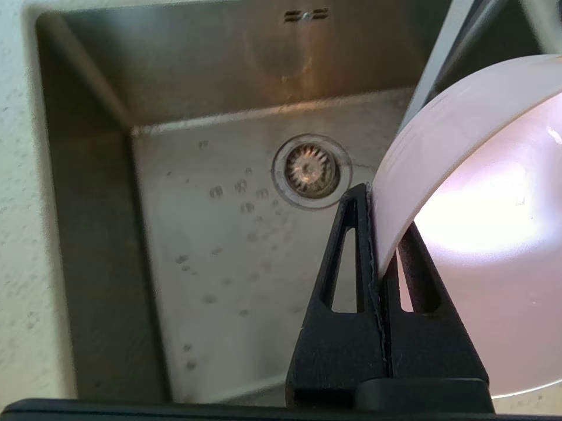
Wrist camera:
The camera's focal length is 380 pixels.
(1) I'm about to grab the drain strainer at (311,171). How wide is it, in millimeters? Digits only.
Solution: 117
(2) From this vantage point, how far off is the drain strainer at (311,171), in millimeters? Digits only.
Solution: 565
